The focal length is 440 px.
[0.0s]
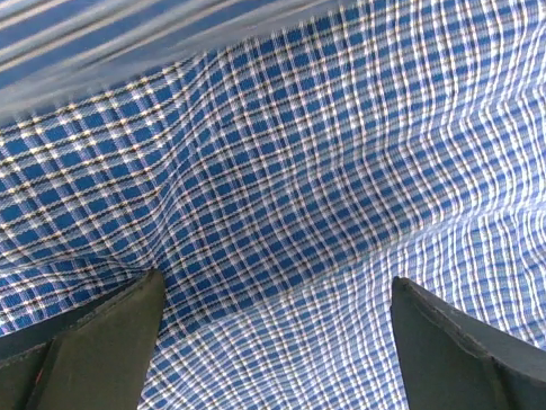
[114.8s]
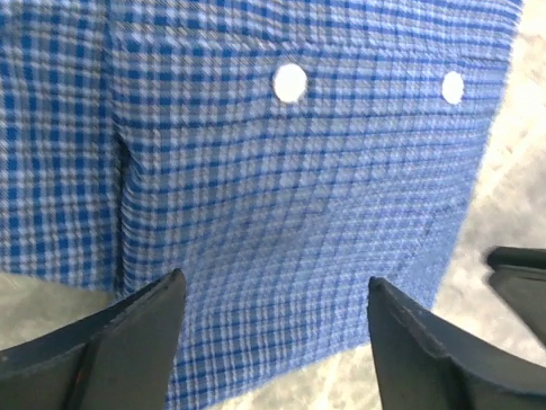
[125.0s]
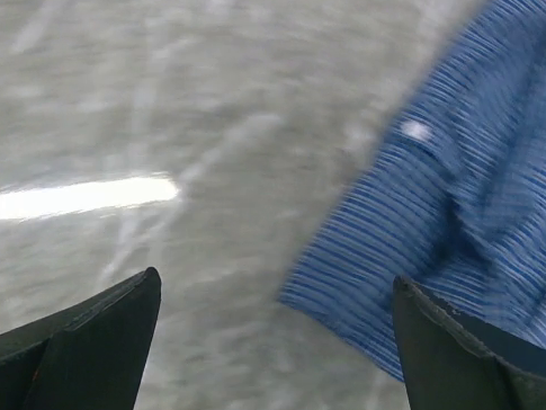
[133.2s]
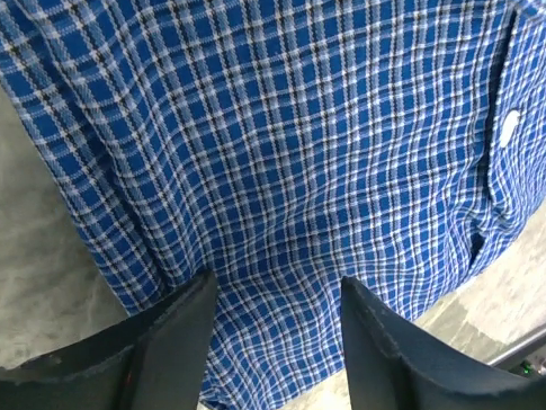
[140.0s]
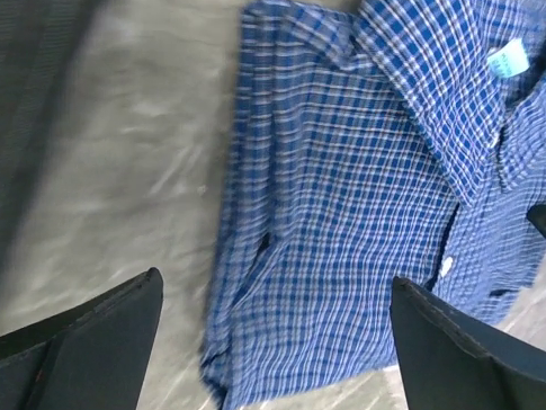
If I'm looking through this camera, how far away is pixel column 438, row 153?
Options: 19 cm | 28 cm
19 cm
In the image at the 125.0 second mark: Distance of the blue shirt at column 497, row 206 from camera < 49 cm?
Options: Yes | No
Yes
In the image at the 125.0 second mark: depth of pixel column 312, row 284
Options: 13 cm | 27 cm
27 cm
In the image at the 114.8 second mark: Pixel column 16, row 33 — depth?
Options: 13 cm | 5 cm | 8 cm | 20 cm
13 cm
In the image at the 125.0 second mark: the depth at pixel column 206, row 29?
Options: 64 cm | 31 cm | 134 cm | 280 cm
31 cm
